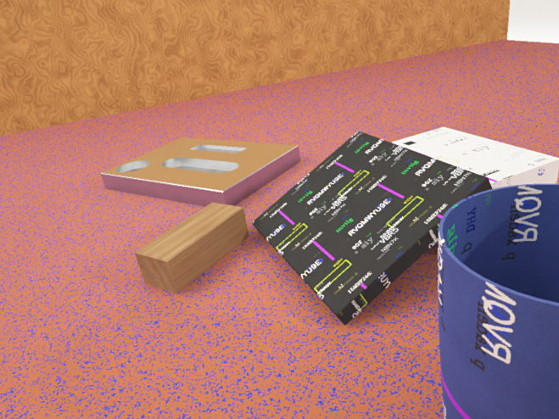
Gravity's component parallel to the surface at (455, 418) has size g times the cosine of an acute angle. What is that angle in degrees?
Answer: 3 degrees.
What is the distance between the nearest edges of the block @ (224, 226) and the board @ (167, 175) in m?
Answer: 0.038 metres.
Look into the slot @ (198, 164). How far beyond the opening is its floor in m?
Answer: 0.011 metres.
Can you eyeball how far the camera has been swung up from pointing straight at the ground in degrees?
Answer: 65 degrees.
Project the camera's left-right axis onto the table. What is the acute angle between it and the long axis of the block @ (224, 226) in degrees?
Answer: 57 degrees.
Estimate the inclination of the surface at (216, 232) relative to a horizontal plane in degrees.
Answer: 89 degrees.
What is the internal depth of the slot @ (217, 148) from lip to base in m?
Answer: 0.004 metres.
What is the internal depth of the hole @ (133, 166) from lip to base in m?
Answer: 0.009 metres.
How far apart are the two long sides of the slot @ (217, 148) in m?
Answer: 0.018 metres.
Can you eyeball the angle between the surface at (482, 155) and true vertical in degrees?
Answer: 90 degrees.
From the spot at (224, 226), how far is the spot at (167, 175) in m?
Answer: 0.158 metres.
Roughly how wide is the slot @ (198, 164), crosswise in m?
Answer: 0.029 metres.
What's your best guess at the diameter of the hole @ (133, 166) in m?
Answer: 0.037 metres.
